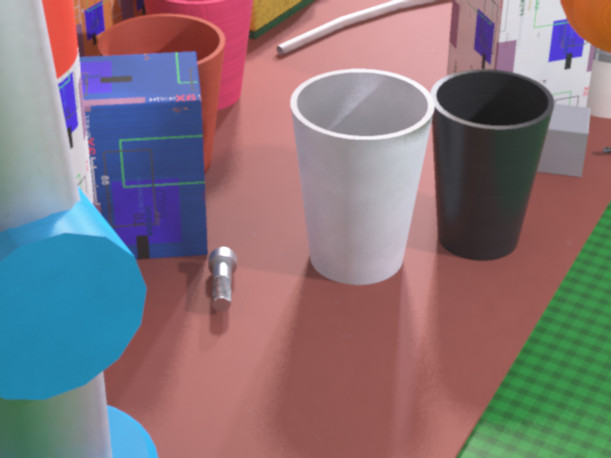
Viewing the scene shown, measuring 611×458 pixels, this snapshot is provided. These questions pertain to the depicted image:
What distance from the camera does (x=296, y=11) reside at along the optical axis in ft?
3.202

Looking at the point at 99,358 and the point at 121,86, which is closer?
the point at 99,358

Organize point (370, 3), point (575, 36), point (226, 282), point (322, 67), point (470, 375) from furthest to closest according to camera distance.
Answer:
point (370, 3) → point (322, 67) → point (575, 36) → point (226, 282) → point (470, 375)

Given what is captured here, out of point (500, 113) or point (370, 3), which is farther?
point (370, 3)

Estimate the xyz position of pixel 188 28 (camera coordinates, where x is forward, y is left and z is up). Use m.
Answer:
(0.780, 0.071, 0.122)

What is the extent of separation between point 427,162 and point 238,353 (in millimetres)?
214

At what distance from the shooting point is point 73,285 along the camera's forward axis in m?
0.447

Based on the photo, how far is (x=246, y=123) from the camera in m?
0.840

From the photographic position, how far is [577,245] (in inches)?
28.75

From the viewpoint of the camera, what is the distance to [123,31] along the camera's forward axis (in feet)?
2.533

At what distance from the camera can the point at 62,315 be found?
0.451 meters

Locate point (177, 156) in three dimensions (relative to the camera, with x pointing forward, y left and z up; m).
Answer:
(0.680, 0.068, 0.038)

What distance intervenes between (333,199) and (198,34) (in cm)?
17.3

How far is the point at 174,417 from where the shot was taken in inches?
24.08

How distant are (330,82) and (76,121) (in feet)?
0.523

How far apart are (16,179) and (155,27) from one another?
1.215 feet

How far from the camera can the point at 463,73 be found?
707 millimetres
